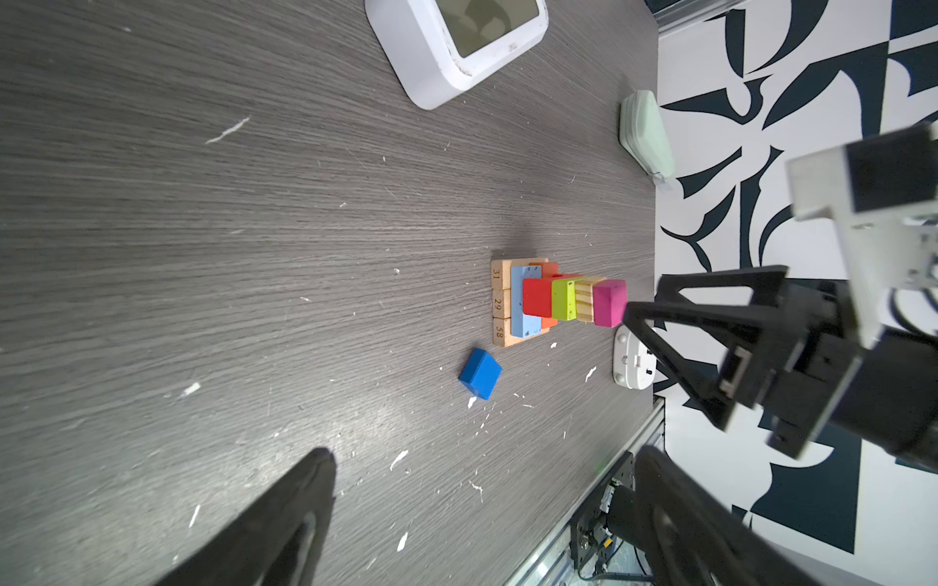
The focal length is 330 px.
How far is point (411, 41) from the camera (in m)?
0.196
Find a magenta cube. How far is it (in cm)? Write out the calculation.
Location: (610, 298)
Opposite edges: (609, 279), (609, 326)
Span in the image = 326 - 279 = 47 px
True span ≈ 3.4 cm
Depth = focal length * true span / span in the image = 330 * 3.4 / 47 = 23.9 cm
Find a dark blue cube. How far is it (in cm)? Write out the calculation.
Location: (480, 373)
Opposite edges: (472, 391), (490, 356)
Span in the image = sqrt((490 - 472)^2 + (391 - 356)^2) = 39 px
True span ≈ 3.1 cm
Depth = focal length * true span / span in the image = 330 * 3.1 / 39 = 26.2 cm
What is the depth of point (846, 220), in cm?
14.7
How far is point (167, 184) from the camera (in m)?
0.144
